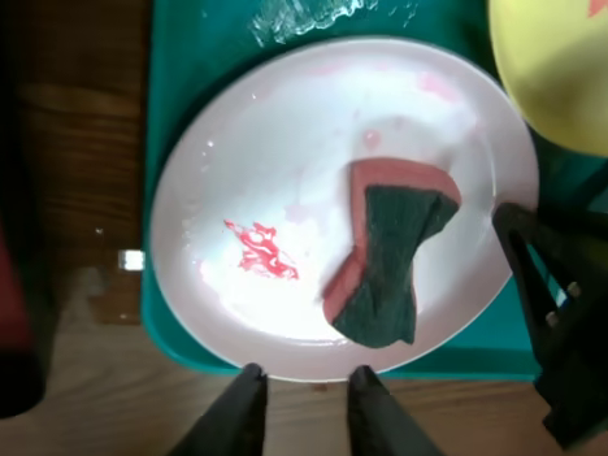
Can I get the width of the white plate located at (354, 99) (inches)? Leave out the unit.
7.1
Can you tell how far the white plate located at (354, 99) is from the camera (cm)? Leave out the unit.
18.5
